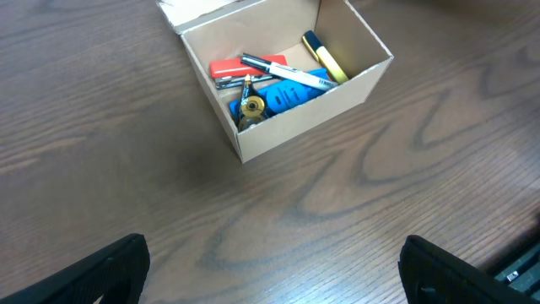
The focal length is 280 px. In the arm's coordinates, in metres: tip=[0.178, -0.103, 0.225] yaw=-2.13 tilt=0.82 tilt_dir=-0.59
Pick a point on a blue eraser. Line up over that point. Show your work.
Blue eraser: pixel (285, 94)
Spot straight below the gripper: (264, 253)
Gap right in the picture ≈ 0.024 m
Gap up in the picture ≈ 0.193 m
Picture right, in the arm's axes = (cos(yaw), sin(yaw)) = (cos(-2.13), sin(-2.13)) = (-0.531, -0.848)
Picture up, in the arm's axes = (-sin(yaw), cos(yaw)) = (0.848, -0.531)
Move = gap right × picture right + gap up × picture up = 0.024 × (-0.531, -0.848) + 0.193 × (0.848, -0.531) = (0.151, -0.123) m
New position = tip + move = (0.178, -0.103) + (0.151, -0.123) = (0.329, -0.226) m
Distance to move = √(0.151² + (-0.123)²) = 0.195 m
Lined up before the move (within 0.02 m)? 0.195 ≥ 0.02, so no
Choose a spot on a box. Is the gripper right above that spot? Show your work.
Box: pixel (224, 28)
Spot straight below the gripper: (264, 253)
Gap right in the picture ≈ -0.051 m
Gap up in the picture ≈ 0.244 m
Picture right, in the arm's axes = (cos(yaw), sin(yaw)) = (cos(-2.13), sin(-2.13)) = (-0.531, -0.848)
Picture up, in the arm's axes = (-sin(yaw), cos(yaw)) = (0.848, -0.531)
Move = gap right × picture right + gap up × picture up = -0.051 × (-0.531, -0.848) + 0.244 × (0.848, -0.531) = (0.234, -0.086) m
New position = tip + move = (0.178, -0.103) + (0.234, -0.086) = (0.412, -0.189) m
Distance to move = √(0.234² + (-0.086)²) = 0.249 m
Lined up (within 0.02 m)? 0.249 ≥ 0.02, so no
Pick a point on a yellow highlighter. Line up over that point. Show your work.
Yellow highlighter: pixel (315, 47)
Spot straight below the gripper: (264, 253)
Gap right in the picture ≈ 0.068 m
Gap up in the picture ≈ 0.275 m
Picture right, in the arm's axes = (cos(yaw), sin(yaw)) = (cos(-2.13), sin(-2.13)) = (-0.531, -0.848)
Picture up, in the arm's axes = (-sin(yaw), cos(yaw)) = (0.848, -0.531)
Move = gap right × picture right + gap up × picture up = 0.068 × (-0.531, -0.848) + 0.275 × (0.848, -0.531) = (0.197, -0.204) m
New position = tip + move = (0.178, -0.103) + (0.197, -0.204) = (0.375, -0.307) m
Distance to move = √(0.197² + (-0.204)²) = 0.284 m
Lined up before the move (within 0.02 m)? 0.284 ≥ 0.02, so no
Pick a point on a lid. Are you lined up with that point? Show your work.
Lid: pixel (188, 13)
Spot straight below the gripper: (264, 253)
Gap right in the picture ≈ -0.120 m
Gap up in the picture ≈ 0.337 m
Picture right, in the arm's axes = (cos(yaw), sin(yaw)) = (cos(-2.13), sin(-2.13)) = (-0.531, -0.848)
Picture up, in the arm's axes = (-sin(yaw), cos(yaw)) = (0.848, -0.531)
Move = gap right × picture right + gap up × picture up = -0.120 × (-0.531, -0.848) + 0.337 × (0.848, -0.531) = (0.349, -0.077) m
New position = tip + move = (0.178, -0.103) + (0.349, -0.077) = (0.527, -0.180) m
Distance to move = √(0.349² + (-0.077)²) = 0.357 m
Lined up (within 0.02 m)? 0.357 ≥ 0.02, so no
